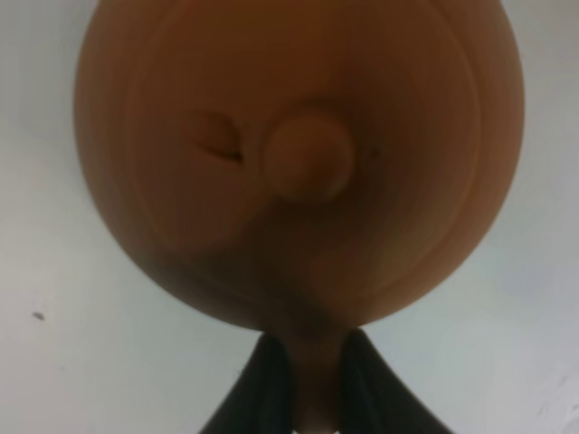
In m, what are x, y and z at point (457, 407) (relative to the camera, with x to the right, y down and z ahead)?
(0.063, 0.069, 0.203)

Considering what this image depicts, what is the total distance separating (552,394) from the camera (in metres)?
0.206

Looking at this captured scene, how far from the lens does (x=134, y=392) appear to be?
0.182 meters

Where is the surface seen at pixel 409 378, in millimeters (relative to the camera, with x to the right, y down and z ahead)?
(44, 57, 197)

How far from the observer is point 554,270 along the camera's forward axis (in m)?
0.193

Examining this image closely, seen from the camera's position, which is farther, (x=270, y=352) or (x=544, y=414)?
(x=544, y=414)

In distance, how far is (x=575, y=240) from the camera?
0.191 m

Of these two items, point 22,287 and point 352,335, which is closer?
point 352,335

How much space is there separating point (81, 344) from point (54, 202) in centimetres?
4.7

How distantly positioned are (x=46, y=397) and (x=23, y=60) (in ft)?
0.344

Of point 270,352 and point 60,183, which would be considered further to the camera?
point 60,183

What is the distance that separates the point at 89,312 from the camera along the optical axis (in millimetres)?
173

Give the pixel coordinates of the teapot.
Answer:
[298,154]

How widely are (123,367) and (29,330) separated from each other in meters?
0.031

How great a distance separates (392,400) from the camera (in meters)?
0.087

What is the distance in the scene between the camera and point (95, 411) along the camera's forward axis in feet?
0.595

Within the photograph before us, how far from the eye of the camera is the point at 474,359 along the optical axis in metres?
0.199

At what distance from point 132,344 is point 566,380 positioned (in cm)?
15.8
